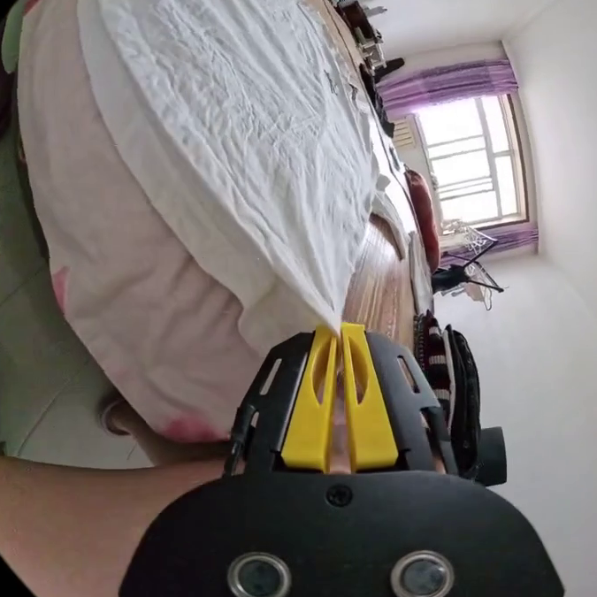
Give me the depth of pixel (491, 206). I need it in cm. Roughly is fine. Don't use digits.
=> Three hundred ninety-nine centimetres
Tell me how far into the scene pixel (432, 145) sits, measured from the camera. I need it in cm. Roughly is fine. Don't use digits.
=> Three hundred eighty-six centimetres
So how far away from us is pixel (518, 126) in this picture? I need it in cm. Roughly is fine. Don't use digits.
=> Two hundred seventy-six centimetres
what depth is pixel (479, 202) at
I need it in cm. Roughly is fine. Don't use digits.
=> Four hundred six centimetres
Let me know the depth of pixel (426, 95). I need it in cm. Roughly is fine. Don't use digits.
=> Three hundred eighteen centimetres
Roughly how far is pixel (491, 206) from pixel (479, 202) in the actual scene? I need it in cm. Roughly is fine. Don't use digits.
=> Twenty-eight centimetres
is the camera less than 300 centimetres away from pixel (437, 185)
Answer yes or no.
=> No
